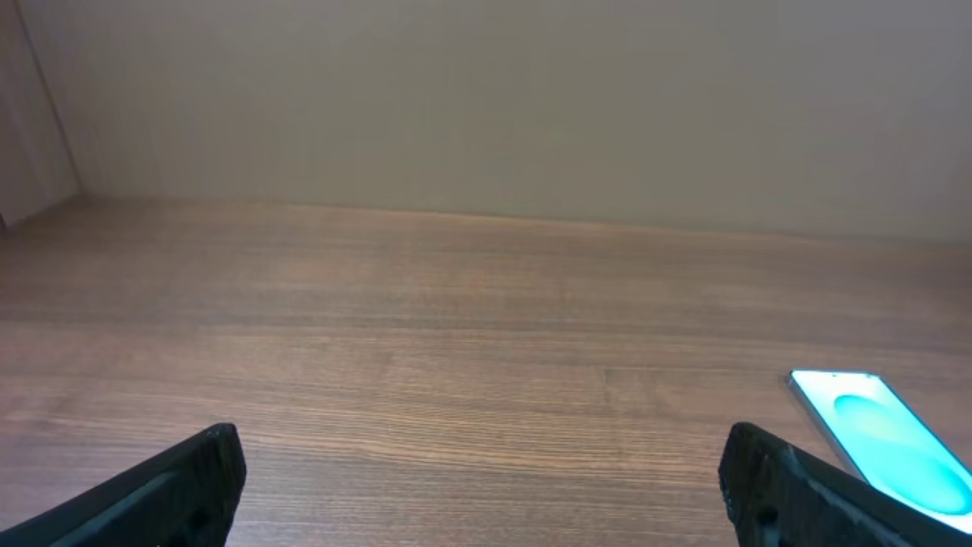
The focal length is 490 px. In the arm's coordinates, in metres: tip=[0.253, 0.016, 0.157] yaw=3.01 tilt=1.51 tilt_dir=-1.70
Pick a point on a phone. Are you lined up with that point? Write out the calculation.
Phone: pixel (902, 461)
Going straight down, the gripper lands: below the picture
Gap right in the picture: about 0.271 m
Gap up in the picture: about 0.144 m
Picture right, in the arm's axes = (cos(yaw), sin(yaw)) = (cos(3.01), sin(3.01)) = (-0.991, 0.131)
Picture up, in the arm's axes = (-sin(yaw), cos(yaw)) = (-0.131, -0.991)
Move = gap right * picture right + gap up * picture up = 0.271 * (-0.991, 0.131) + 0.144 * (-0.131, -0.991) = (-0.287, -0.107) m
Target = tip + move = (0.253, 0.016) + (-0.287, -0.107) = (-0.034, -0.091) m
Distance to move = sqrt((-0.287)^2 + (-0.107)^2) = 0.306 m
Lined up (within 0.02 m)? 0.306 >= 0.02, so no
